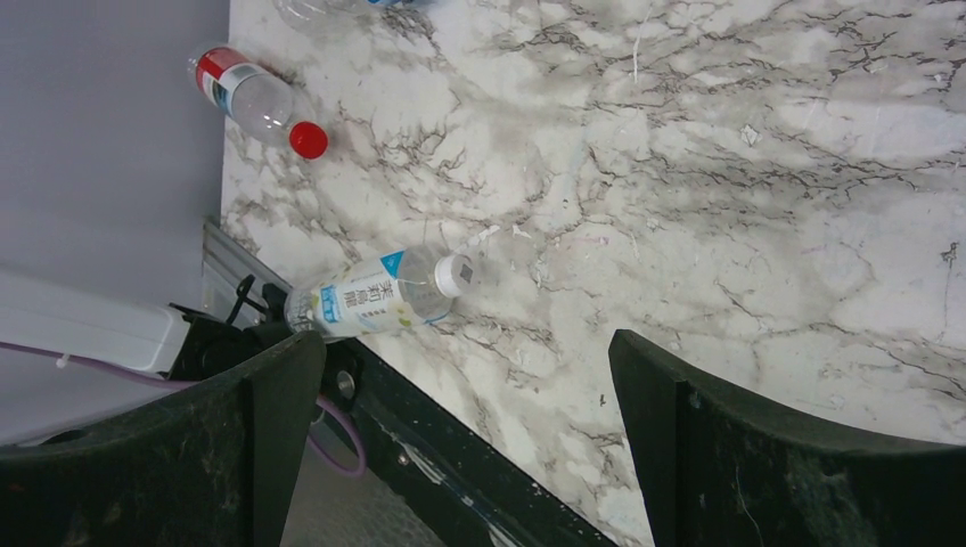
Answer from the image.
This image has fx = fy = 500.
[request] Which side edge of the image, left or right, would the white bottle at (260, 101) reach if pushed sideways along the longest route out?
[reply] Right
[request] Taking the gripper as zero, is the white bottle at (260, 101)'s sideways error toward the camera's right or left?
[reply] Left
